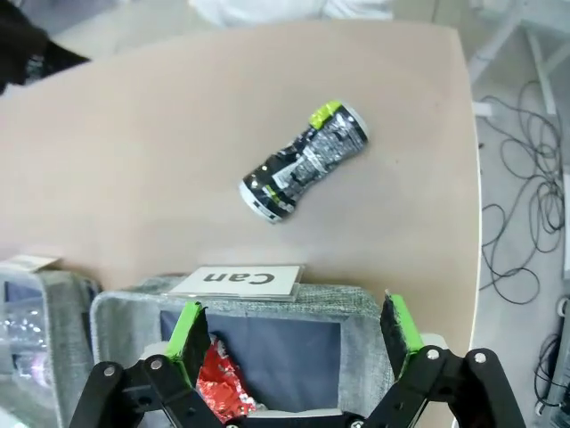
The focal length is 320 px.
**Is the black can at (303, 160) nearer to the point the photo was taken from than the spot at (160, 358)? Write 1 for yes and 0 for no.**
0

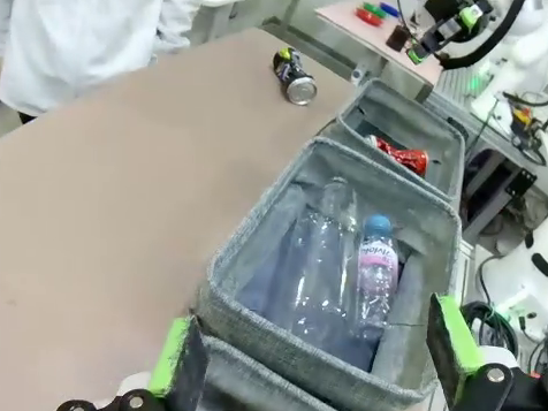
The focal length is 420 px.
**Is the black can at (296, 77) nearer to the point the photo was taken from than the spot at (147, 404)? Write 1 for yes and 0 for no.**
0

